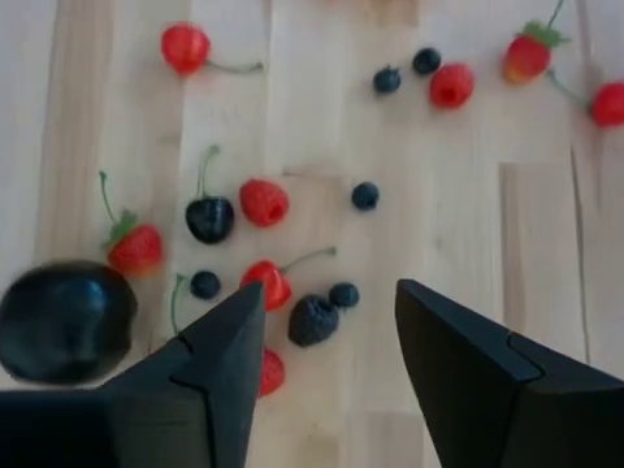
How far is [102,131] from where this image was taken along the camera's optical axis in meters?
0.228

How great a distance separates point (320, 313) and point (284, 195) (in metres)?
0.061

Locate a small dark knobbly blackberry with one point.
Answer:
(313, 320)

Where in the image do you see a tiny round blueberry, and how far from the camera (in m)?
(343,295), 0.215 m

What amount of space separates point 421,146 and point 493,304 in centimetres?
9.4

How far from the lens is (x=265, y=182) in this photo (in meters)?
0.214

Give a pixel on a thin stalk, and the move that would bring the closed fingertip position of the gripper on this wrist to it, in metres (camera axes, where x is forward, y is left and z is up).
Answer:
[307,258], offset (0.116, 0.010, 0.006)

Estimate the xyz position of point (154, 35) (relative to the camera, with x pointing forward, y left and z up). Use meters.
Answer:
(0.238, 0.090, 0.113)

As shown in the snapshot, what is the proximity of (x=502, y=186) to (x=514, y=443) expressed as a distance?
19.9cm

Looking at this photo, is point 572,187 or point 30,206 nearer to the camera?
point 30,206

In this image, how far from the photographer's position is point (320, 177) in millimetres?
232

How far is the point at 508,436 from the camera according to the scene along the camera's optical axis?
66 millimetres

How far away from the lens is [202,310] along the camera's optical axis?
0.217 meters

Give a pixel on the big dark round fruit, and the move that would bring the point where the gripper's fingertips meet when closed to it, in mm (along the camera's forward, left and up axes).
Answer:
(63, 320), offset (60, 109, -17)

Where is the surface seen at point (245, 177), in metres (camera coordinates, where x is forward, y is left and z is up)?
(0.229, 0.036, 0.031)

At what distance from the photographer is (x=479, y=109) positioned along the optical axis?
0.803 feet

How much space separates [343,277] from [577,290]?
128mm

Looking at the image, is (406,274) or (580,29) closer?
(406,274)

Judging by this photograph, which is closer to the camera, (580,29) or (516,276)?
(516,276)

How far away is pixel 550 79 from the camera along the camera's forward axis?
251 mm

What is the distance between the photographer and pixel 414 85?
0.244 metres
